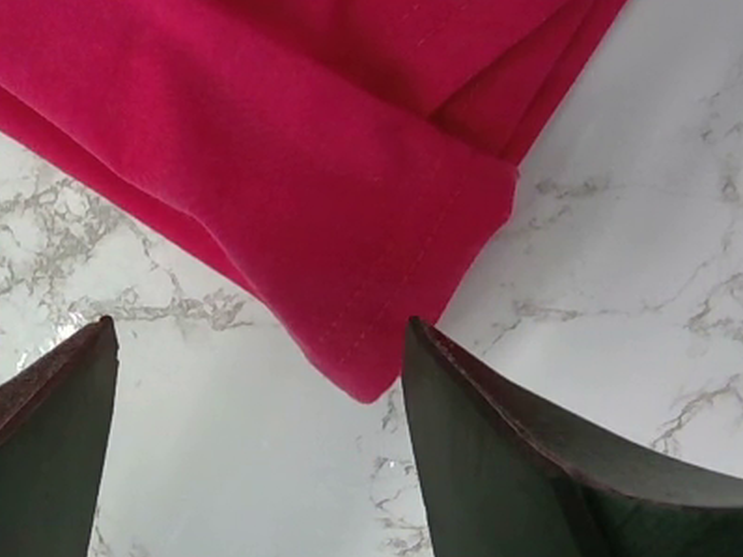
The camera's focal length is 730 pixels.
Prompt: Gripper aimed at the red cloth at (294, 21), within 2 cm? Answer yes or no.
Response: no

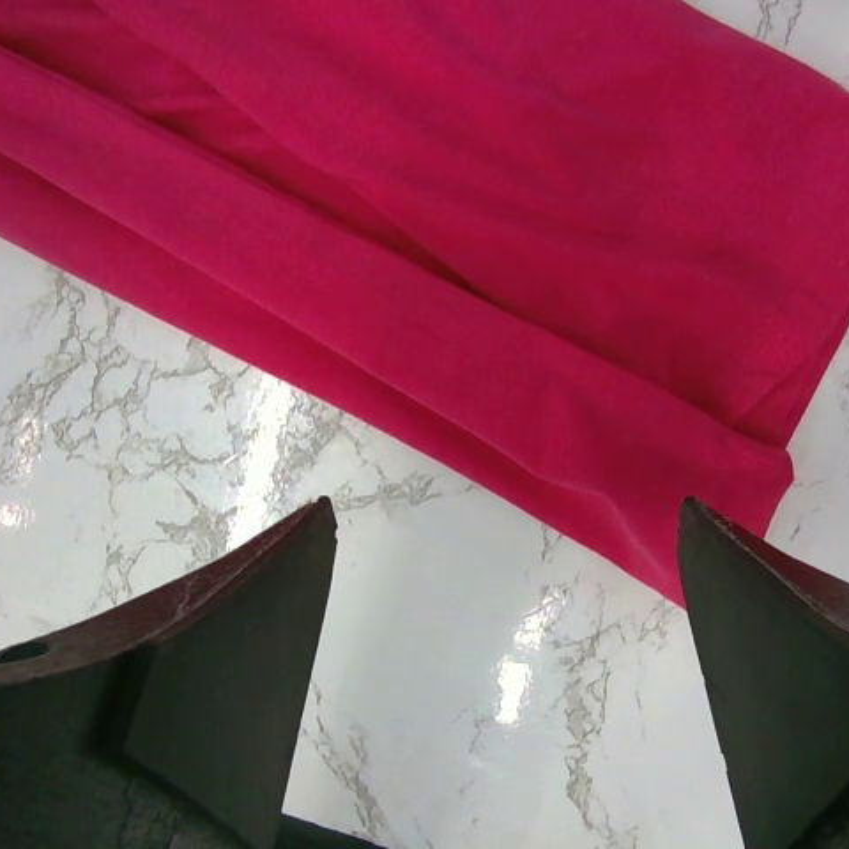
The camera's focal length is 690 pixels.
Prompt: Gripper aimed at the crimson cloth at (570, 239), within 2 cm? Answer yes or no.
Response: no

